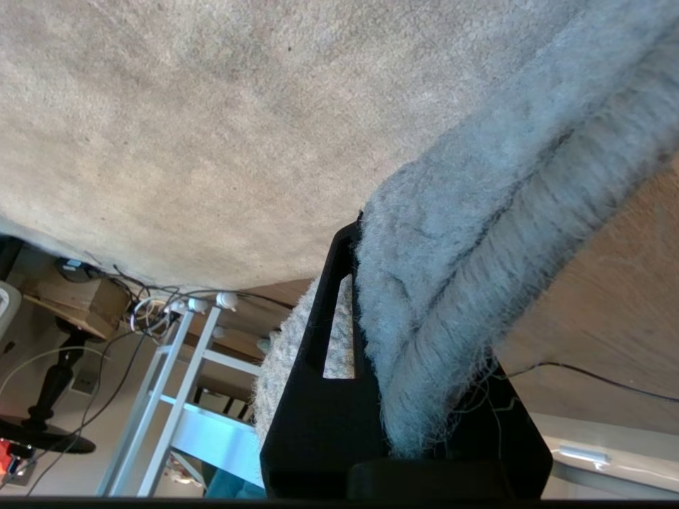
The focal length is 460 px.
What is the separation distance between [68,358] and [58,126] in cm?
132.6

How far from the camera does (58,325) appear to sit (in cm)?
154.7

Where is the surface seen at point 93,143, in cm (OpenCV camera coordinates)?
(-30.0, -13.5, 55.3)

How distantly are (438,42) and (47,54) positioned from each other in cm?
35.5

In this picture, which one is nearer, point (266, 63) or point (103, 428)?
point (266, 63)

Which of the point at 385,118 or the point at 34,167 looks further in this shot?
the point at 34,167

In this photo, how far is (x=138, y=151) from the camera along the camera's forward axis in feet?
1.77

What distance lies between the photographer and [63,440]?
59.15 inches

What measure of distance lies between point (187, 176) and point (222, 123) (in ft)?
0.50

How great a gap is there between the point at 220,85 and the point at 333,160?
4.69 inches

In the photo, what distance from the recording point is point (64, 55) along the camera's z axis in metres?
0.41

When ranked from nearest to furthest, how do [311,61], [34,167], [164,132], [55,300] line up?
[311,61] → [164,132] → [34,167] → [55,300]

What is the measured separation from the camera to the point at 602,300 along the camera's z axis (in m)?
0.56

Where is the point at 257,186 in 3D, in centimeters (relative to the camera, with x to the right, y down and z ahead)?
(-9.5, -7.8, 52.8)

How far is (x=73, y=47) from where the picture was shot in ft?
1.28

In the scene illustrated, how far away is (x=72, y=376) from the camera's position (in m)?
1.60

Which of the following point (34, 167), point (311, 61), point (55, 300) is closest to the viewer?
point (311, 61)

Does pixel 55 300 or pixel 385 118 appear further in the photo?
pixel 55 300

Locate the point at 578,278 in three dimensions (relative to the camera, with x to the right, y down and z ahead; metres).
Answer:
(0.279, 0.029, 0.527)

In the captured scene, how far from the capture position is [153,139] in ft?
1.64

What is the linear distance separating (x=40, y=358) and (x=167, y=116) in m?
1.42

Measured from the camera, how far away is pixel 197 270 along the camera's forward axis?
0.97 meters

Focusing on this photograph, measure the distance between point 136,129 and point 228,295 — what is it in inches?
24.05
